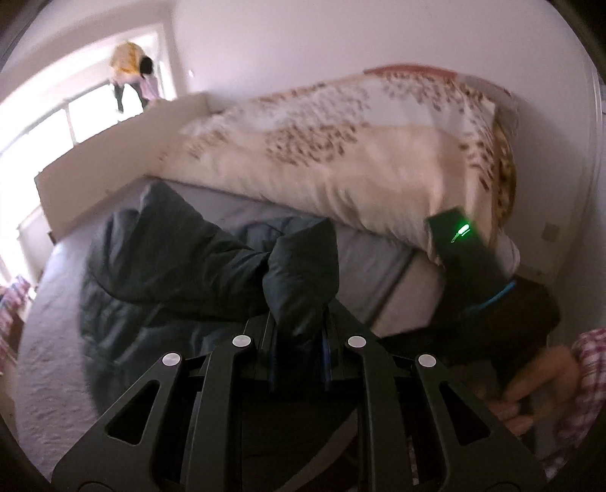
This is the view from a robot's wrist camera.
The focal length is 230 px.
pixel of the grey bed sheet: x=375, y=257
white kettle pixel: Not in view
green light in frame: Yes
